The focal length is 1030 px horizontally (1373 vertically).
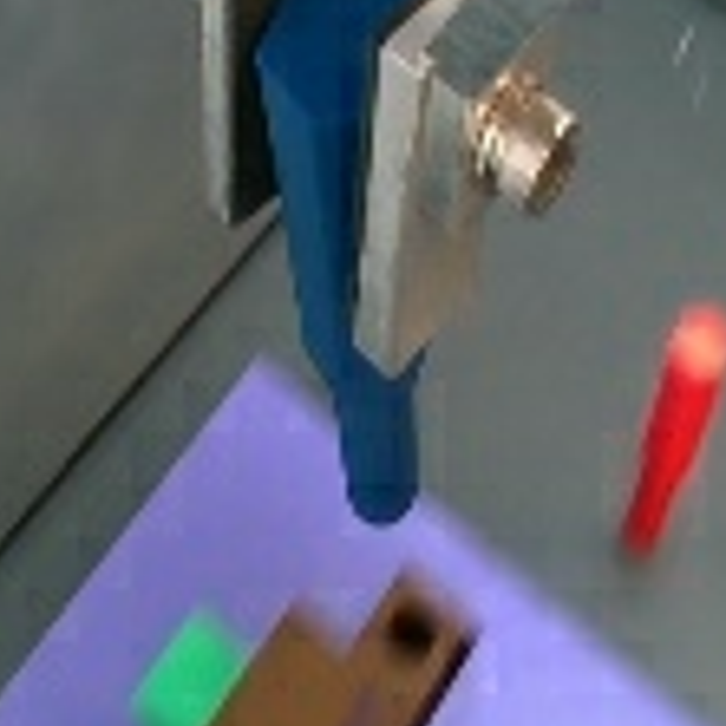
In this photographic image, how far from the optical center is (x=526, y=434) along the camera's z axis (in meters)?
0.50

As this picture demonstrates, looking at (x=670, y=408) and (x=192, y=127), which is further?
(x=192, y=127)

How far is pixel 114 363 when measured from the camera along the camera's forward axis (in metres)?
0.49

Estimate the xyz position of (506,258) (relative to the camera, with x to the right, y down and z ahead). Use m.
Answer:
(0.074, -0.040, 0.549)

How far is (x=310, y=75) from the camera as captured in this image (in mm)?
132

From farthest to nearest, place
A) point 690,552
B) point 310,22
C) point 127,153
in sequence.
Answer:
point 127,153, point 690,552, point 310,22

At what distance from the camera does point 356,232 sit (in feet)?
0.47

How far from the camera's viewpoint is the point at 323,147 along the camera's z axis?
13.2cm

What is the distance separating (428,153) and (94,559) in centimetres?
37.9

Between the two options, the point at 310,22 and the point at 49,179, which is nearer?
the point at 310,22

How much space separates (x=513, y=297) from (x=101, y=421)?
0.21 metres

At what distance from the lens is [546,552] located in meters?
0.47

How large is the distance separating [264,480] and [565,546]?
14.2 cm

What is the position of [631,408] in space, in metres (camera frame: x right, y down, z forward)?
(0.127, 0.017, 0.503)

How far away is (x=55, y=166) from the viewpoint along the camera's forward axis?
1.571 feet

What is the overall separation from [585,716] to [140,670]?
165 millimetres

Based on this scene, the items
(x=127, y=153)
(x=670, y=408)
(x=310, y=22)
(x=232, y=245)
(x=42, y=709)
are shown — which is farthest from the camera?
(x=232, y=245)

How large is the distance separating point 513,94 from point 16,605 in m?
0.40

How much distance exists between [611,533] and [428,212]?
369mm

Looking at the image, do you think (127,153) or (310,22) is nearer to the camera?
(310,22)

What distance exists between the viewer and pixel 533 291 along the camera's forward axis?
0.54 metres

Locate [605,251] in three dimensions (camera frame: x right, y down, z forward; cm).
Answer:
(12.4, -4.3, 54.9)

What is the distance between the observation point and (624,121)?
1.951ft
